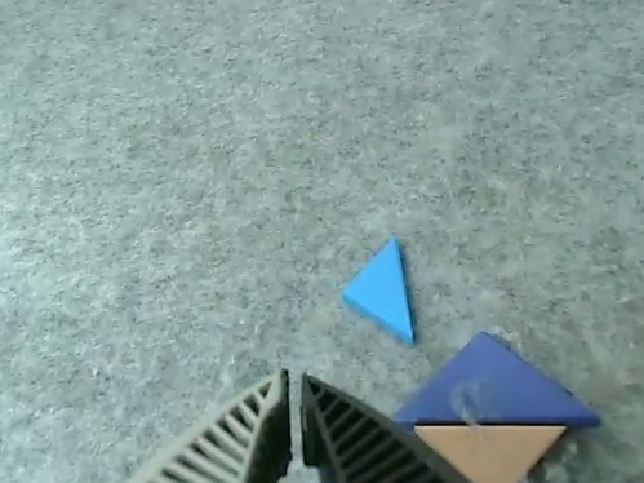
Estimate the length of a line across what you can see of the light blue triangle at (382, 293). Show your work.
Physical size ≈ 2.5 cm
Edge pixels: (344, 299), (408, 289)
Apparent size = √((408 − 344)² + (299 − 289)²) = 65 px
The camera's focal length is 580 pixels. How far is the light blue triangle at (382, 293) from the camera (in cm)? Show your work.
Depth = focal length × physical size ÷ apparent size = 580 × 2.5 ÷ 65 = 22.3 cm
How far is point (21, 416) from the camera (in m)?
0.225
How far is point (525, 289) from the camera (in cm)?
22.1
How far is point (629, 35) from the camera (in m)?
0.283
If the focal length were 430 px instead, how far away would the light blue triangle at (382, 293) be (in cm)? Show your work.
Depth = focal length × physical size ÷ apparent size = 430 × 2.5 ÷ 65 = 16.5 cm
